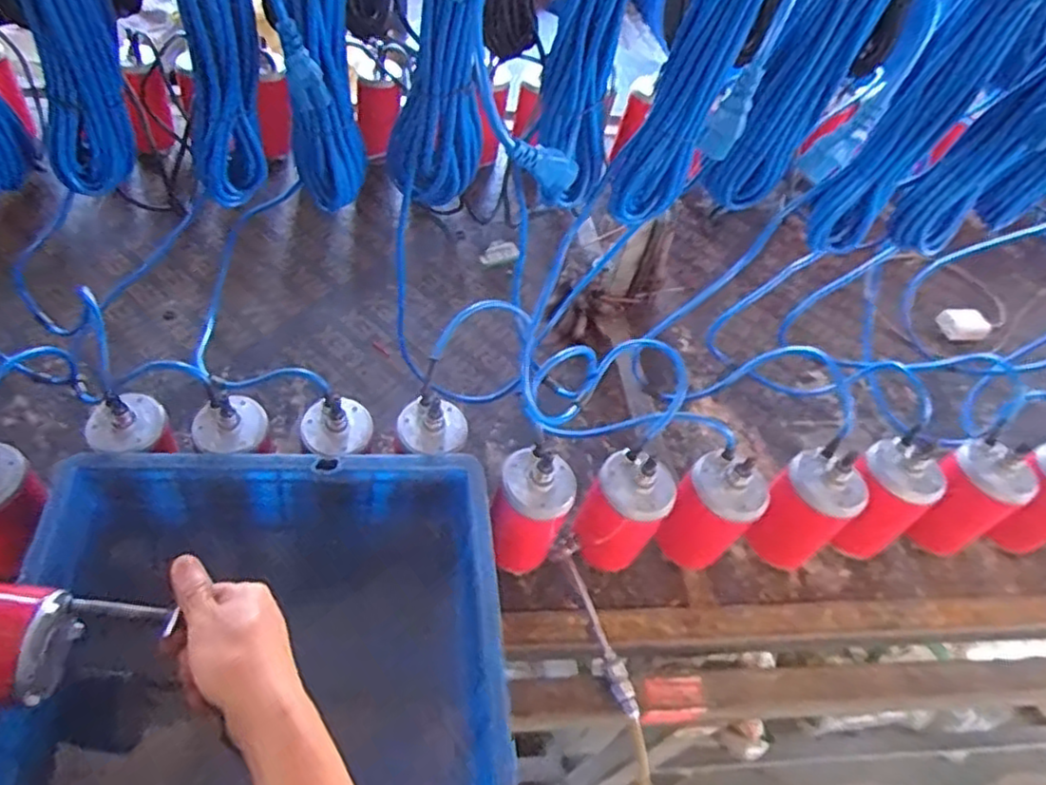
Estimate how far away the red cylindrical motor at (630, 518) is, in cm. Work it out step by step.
Endpoints: (656, 459), (586, 564)
Actual size ≈ 13.4 cm
Apparent size = √((656 − 586)² + (564 − 459)²) = 126 px
Focal length ≈ 680 px
Depth = focal length × actual size ÷ apparent size = 680 × 13.4 ÷ 126 = 72.3 cm
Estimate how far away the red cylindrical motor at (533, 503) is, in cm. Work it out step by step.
Endpoints: (546, 450), (516, 576)
Actual size ≈ 13.7 cm
Apparent size = √((546 − 516)² + (576 − 450)²) = 130 px
Depth = focal length × actual size ÷ apparent size = 680 × 13.7 ÷ 130 = 71.7 cm
